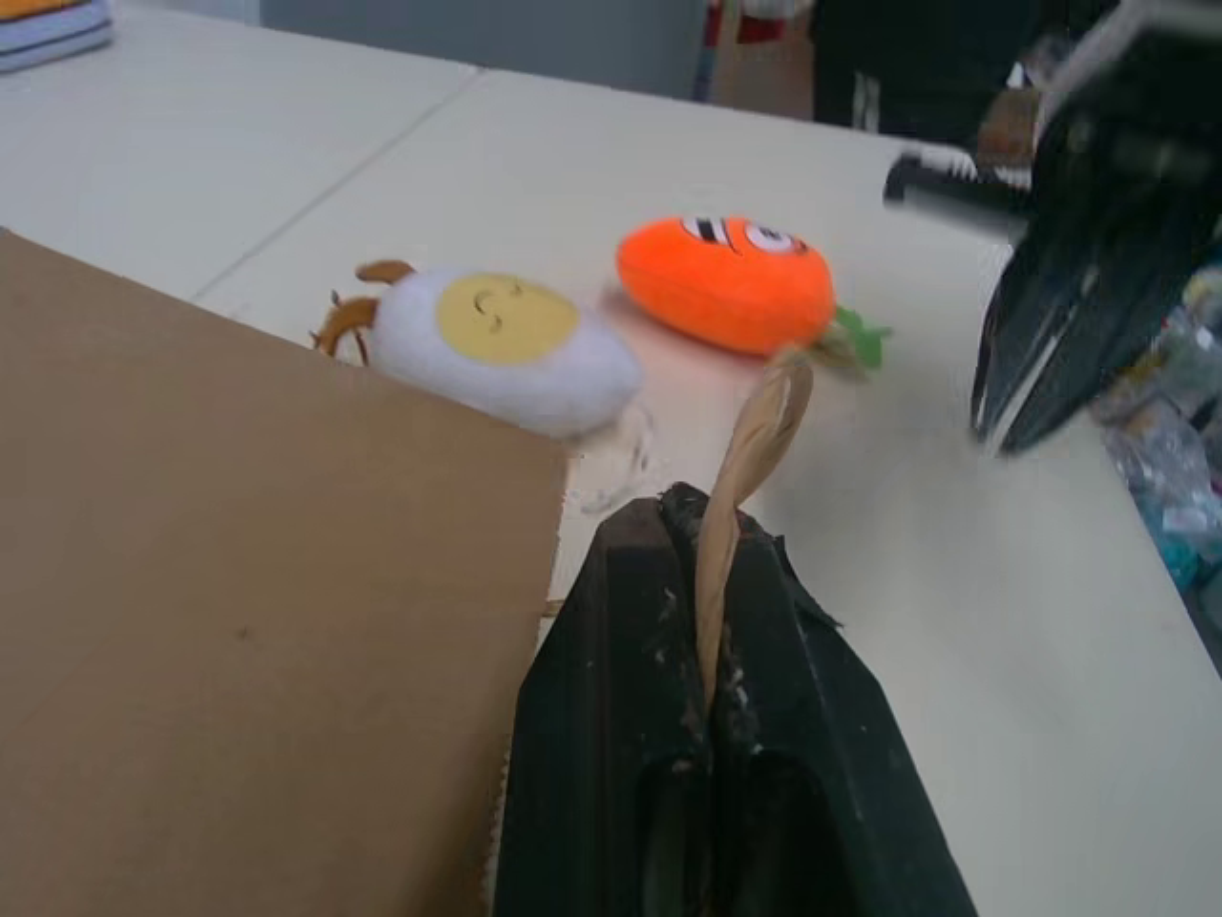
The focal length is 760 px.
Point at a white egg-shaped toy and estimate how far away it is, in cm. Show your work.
Location: (493, 342)
Edge pixels: (380, 298), (633, 396)
Span in pixels = √((633 − 380)² + (396 − 298)²) = 271 px
Actual span ≈ 9.3 cm
Distance from the camera = focal length × actual span ÷ span in pixels = 760 × 9.3 ÷ 271 = 26.1 cm
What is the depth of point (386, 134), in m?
0.446
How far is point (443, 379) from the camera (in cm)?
24.5
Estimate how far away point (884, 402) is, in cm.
30.4
